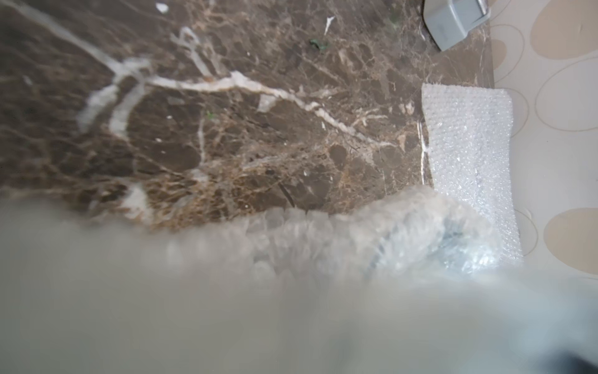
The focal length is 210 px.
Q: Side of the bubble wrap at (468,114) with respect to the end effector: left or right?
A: right
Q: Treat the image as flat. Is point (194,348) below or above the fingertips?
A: below
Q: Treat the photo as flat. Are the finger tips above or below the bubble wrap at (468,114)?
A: below
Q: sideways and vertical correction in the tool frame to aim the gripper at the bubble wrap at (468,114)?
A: right 8.8 in, up 1.7 in
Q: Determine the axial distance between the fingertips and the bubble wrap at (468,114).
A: 8.6 in
